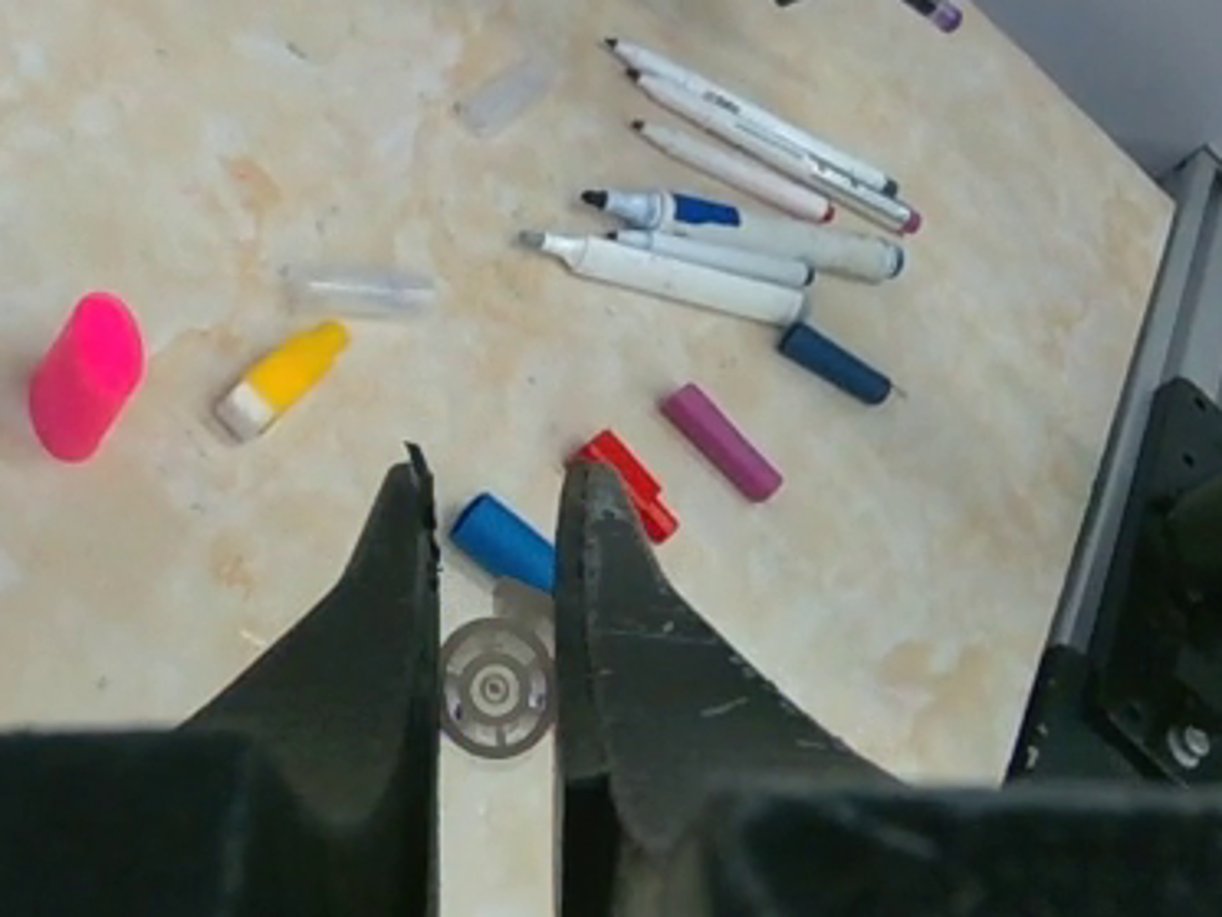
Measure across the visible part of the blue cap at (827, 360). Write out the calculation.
Real size ~ 4.3 cm
Edges: (784, 332), (886, 398)
Size in pixels = sqrt((886 - 784)**2 + (398 - 332)**2) = 121 px
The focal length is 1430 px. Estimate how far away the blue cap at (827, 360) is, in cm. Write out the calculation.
Distance = focal length * real size / size in pixels = 1430 * 4.3 / 121 = 50.8 cm
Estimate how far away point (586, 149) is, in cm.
47.5
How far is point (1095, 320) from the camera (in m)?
0.598
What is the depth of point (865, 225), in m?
0.539
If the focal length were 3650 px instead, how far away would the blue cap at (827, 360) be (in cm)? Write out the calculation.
Distance = focal length * real size / size in pixels = 3650 * 4.3 / 121 = 129.7 cm
